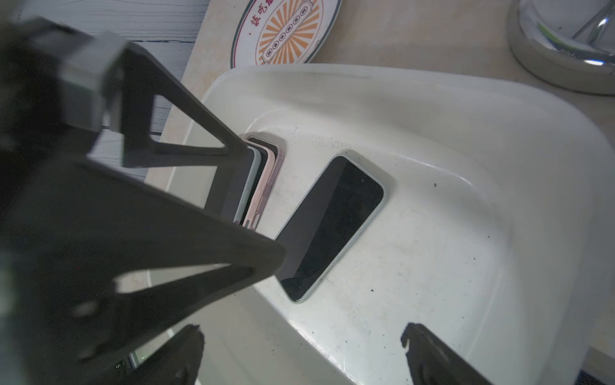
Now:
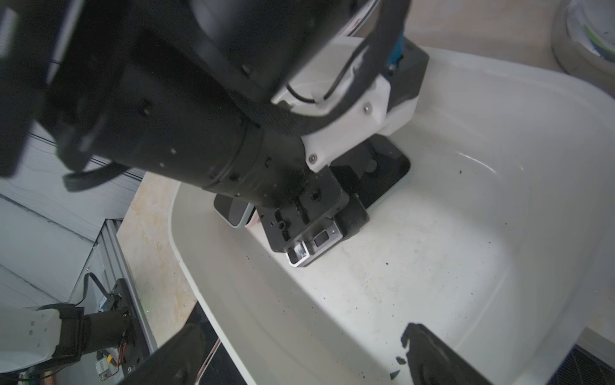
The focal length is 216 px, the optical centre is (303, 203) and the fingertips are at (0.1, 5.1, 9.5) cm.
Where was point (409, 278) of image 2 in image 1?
[396, 304]
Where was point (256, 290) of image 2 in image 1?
[242, 331]
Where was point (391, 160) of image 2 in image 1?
[365, 186]
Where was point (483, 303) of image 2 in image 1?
[476, 327]
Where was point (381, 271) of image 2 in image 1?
[367, 299]
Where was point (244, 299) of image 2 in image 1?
[229, 344]
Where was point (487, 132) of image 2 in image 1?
[456, 144]
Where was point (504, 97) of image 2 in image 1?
[462, 109]
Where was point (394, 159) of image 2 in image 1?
[368, 186]
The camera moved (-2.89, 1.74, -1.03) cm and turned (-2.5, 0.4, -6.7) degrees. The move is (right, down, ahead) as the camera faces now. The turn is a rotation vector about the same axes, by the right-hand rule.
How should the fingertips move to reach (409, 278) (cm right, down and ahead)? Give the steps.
Same point in image 1: (396, 304)
Lens distortion: small
With the camera's turn undone = (396, 304) rotated by (2.5, -0.4, 6.7) degrees = (381, 302)
Disparity in x = 381 − 409 = -28 px
Pixels from centre = 381 − 303 = 78 px
Depth = (focal length × move right − pixels from centre × move ahead) / disparity = (216 × (-2.89) − 78 × (-1.03)) / (-28) = (-624.24 − (-80.34)) / (-28) = -543.9 / (-28) = 19.4 cm
Right of the camera ≈ 9.5 cm
Down from the camera ≈ 6.2 cm
Offset = (right, down, depth) − fingertips = (9.5, 6.2, 19.4) − (0.1, 5.1, 9.5) = (9.4, 1.1, 9.9) cm
Between the fingers? no
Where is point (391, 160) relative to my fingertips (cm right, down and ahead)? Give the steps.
Same point in image 1: (365, 186)
Lens distortion: small
With the camera's turn undone = (365, 186) rotated by (2.5, -0.4, 6.7) degrees = (366, 184)
Disparity in x = 366 − 391 = -25 px
Pixels from centre = 366 − 303 = 63 px
Depth = (focal length × move right − pixels from centre × move ahead) / disparity = (216 × (-2.89) − 63 × (-1.03)) / (-25) = (-624.24 − (-64.89)) / (-25) = -559.35 / (-25) = 22.4 cm
Right of the camera ≈ 9.1 cm
Down from the camera ≈ -4.2 cm
Offset = (right, down, depth) − fingertips = (9.1, -4.2, 22.4) − (0.1, 5.1, 9.5) = (9.0, -9.3, 12.9) cm
Between the fingers? no
